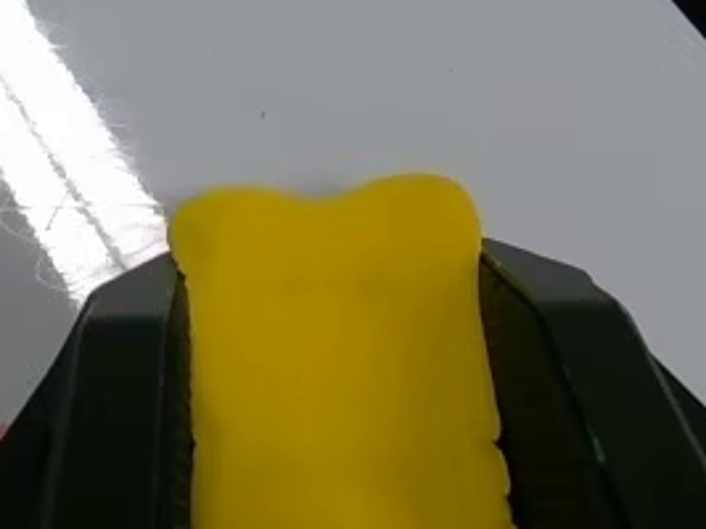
The range from the camera to the eraser seen at [347, 461] is 0.08 m.
In camera coordinates, the surface at [215, 321] has a depth of 0.09 m.
The estimated distance from the surface at [215, 321] to the surface at [630, 490] is 0.04 m.
Subtracting the depth of the surface at [551, 305] from that of the surface at [358, 67] gives 0.04 m.
The estimated distance from the eraser seen at [347, 461] to the surface at [551, 305] is 0.02 m.
